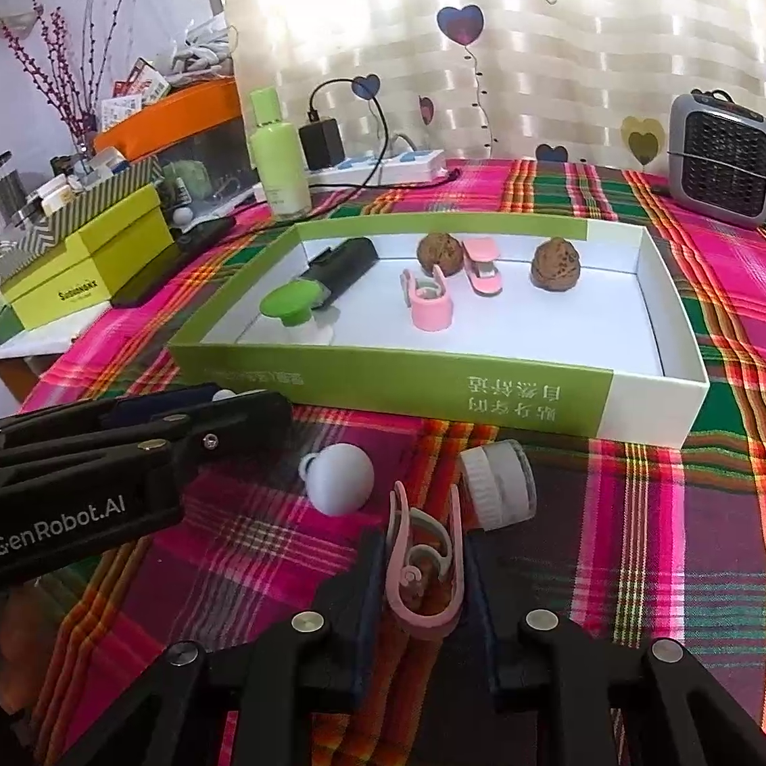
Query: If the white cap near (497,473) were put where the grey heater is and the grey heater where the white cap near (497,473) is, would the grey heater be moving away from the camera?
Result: no
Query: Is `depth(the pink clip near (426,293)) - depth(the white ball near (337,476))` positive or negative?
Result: positive
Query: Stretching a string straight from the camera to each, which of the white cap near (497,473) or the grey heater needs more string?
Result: the grey heater
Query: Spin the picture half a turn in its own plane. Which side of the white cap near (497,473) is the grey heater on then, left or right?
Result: left
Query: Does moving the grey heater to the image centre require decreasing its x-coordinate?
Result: yes
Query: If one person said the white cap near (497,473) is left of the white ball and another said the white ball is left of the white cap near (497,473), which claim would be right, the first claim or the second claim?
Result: the second claim
